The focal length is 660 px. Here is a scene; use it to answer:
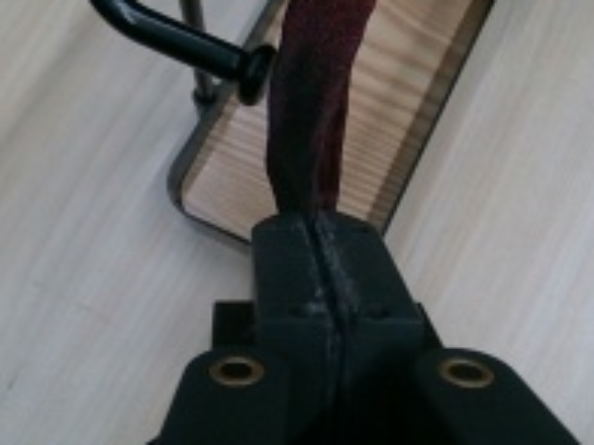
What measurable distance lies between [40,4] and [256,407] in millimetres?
343

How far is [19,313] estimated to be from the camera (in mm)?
307

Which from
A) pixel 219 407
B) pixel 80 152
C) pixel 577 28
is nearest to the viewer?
pixel 219 407

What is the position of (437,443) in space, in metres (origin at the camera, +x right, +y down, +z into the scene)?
(0.014, 0.023, 0.069)

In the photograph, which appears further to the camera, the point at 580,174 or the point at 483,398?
the point at 580,174

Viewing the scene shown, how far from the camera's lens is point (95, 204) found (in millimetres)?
322

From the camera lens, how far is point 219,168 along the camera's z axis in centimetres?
31.8

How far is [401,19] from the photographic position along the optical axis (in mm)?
341

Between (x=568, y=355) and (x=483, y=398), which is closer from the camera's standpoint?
(x=483, y=398)

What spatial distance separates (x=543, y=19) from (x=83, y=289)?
0.896 feet

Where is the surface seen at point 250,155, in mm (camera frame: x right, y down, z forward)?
(-23, -32, 320)

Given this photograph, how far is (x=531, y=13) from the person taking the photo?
0.35m

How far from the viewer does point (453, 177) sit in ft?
1.08

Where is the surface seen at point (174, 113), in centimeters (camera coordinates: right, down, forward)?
(-6.4, -5.6, 33.6)

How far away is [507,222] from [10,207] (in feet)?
0.80

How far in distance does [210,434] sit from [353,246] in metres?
0.05

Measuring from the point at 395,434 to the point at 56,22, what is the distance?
330 mm

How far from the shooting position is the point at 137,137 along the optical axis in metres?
0.33

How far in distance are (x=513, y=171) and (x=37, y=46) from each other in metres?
0.26

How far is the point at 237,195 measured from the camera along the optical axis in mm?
314

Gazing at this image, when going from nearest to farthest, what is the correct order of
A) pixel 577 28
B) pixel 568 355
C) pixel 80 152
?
pixel 568 355 → pixel 80 152 → pixel 577 28

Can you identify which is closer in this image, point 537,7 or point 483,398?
point 483,398

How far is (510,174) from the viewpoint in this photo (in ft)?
1.08
